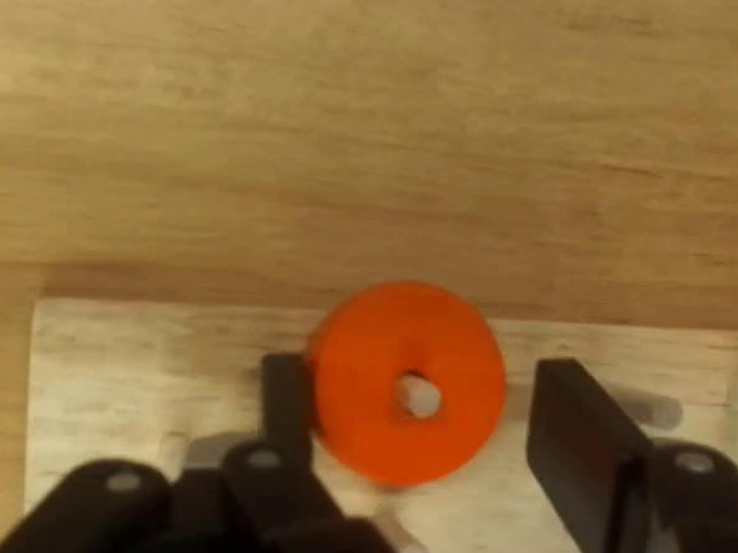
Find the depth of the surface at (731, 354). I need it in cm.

The surface at (731, 354) sits about 20.9 cm away.

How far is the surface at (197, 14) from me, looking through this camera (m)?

I'd say 0.175 m.

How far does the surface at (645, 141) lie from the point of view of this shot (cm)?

Around 20.2 cm.

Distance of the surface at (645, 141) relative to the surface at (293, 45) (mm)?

Roughly 77 mm in a straight line.

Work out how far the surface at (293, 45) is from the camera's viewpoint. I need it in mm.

Close to 181 mm.

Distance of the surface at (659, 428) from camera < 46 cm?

Yep.

